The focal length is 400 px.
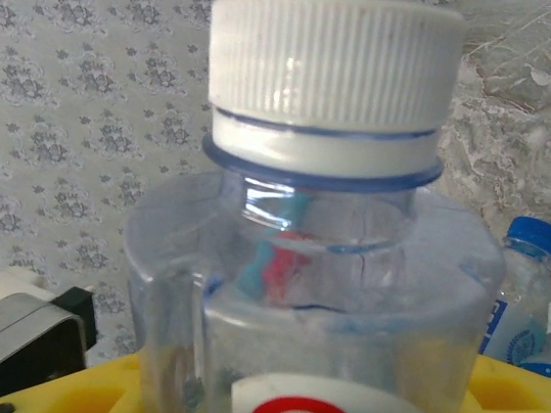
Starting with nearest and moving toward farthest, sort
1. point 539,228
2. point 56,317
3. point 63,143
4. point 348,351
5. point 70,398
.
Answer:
point 348,351, point 70,398, point 56,317, point 539,228, point 63,143

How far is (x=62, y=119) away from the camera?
1.794ft

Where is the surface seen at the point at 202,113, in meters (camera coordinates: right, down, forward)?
(-0.113, -0.144, 0.626)

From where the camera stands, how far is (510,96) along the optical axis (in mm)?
381

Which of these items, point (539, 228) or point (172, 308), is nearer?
point (172, 308)

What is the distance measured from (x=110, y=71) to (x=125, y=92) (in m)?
0.033

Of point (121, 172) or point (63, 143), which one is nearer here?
point (63, 143)

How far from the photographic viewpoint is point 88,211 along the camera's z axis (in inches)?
23.33

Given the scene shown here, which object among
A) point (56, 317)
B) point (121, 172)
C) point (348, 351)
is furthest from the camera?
point (121, 172)

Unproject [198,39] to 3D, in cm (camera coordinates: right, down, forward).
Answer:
(-11.3, -24.7, 59.2)

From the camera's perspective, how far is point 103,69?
55.1 centimetres

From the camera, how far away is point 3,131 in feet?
1.711

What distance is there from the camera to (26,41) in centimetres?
50.6

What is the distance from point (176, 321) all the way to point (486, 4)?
561 mm

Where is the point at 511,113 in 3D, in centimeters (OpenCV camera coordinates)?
(22.4, -8.8, 37.0)

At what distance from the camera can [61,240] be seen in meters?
0.588

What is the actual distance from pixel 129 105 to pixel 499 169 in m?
0.482

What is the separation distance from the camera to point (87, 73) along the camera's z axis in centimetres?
54.4

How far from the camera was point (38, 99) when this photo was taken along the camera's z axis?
529 mm

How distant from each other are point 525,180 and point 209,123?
45.3 cm

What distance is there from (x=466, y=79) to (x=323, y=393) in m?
0.469

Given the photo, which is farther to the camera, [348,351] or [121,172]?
[121,172]

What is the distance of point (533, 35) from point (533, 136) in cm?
13.1
